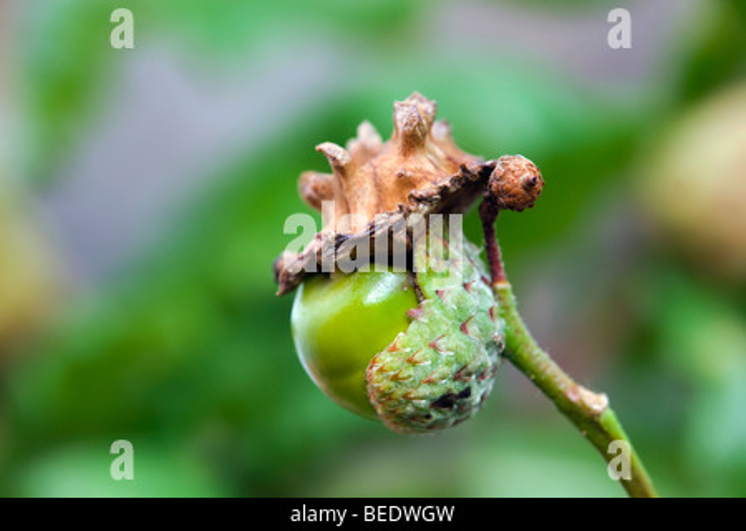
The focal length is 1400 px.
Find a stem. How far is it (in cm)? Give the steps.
Location: (556, 377)
Edges: (479, 211), (642, 496)
Span in the image = √((642 − 479)² + (496 − 211)²) = 328 px
Physical span ≈ 3.0 cm
Distance = focal length × physical span ÷ span in the image = 1400 × 3.0 ÷ 328 = 12.8 cm
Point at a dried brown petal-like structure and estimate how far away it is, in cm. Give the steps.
Location: (398, 186)
Edges: (276, 263), (521, 156)
Span in the image = √((521 − 276)² + (263 − 156)²) = 267 px
Physical span ≈ 2.5 cm
Distance = focal length × physical span ÷ span in the image = 1400 × 2.5 ÷ 267 = 13.1 cm
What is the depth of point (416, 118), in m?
0.129
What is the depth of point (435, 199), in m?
0.126
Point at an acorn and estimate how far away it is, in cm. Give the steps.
Location: (408, 286)
Edges: (392, 428), (415, 93)
Span in the image = √((415 − 392)² + (428 − 93)²) = 336 px
Physical span ≈ 3.1 cm
Distance = focal length × physical span ÷ span in the image = 1400 × 3.1 ÷ 336 = 12.9 cm
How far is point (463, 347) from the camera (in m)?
0.126
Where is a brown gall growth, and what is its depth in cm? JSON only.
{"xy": [514, 183], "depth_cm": 12.1}
